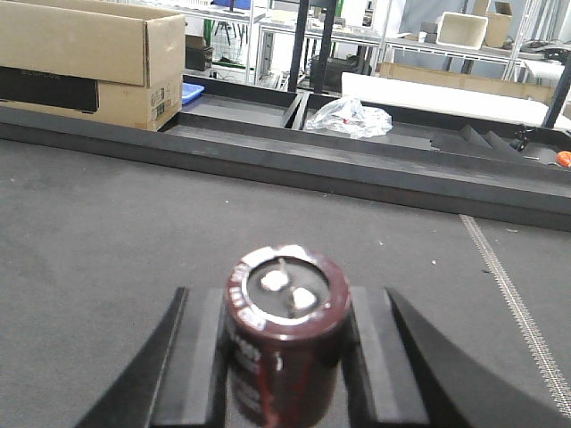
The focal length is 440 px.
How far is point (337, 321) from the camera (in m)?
0.10
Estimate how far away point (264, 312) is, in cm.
9.9
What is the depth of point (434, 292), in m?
0.70
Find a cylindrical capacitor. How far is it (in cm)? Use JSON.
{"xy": [288, 300], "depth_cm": 10.2}
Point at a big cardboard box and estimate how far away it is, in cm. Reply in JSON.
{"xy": [92, 60], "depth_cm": 92.1}
